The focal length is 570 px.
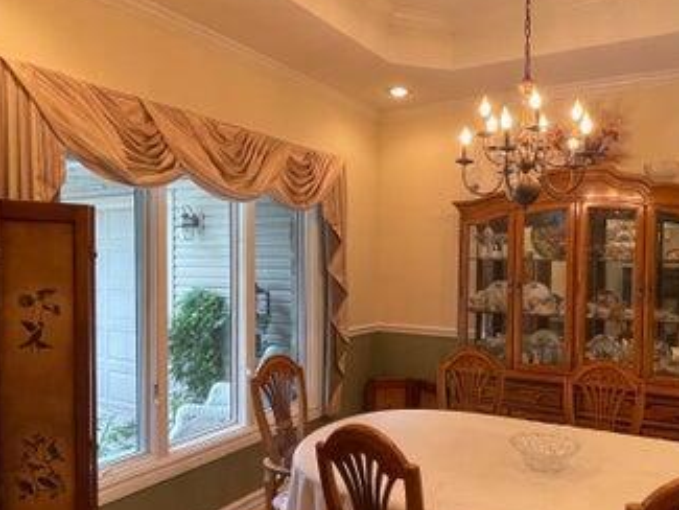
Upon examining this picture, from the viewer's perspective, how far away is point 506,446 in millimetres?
2193

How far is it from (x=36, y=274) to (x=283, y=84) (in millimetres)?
1938

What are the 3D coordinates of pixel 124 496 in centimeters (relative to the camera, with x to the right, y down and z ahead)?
(-95, 109, 270)

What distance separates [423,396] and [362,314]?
2.39 ft

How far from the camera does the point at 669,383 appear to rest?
115 inches

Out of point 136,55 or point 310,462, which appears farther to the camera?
point 136,55

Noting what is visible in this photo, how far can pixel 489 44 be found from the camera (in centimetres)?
332

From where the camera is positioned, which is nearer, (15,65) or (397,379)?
(15,65)

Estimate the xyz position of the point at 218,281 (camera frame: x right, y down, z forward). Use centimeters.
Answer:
(-67, 16, 340)

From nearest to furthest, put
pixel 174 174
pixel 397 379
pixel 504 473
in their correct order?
pixel 504 473 → pixel 174 174 → pixel 397 379

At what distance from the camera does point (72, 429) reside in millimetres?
2078

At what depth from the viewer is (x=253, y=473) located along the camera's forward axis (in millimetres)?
3399

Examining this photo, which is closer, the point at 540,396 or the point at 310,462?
the point at 310,462

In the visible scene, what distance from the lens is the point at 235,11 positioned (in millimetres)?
2797

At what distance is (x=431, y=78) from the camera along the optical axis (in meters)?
3.59

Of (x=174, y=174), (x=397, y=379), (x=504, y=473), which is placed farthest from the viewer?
(x=397, y=379)

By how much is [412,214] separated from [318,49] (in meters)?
1.42

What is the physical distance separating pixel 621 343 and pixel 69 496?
2.74m

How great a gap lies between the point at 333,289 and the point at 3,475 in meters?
2.18

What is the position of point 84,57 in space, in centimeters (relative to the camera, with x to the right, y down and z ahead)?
(-104, -82, 255)

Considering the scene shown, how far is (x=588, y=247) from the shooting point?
317 cm

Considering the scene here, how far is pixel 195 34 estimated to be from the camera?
2.98m

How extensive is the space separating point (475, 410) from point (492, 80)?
2037mm
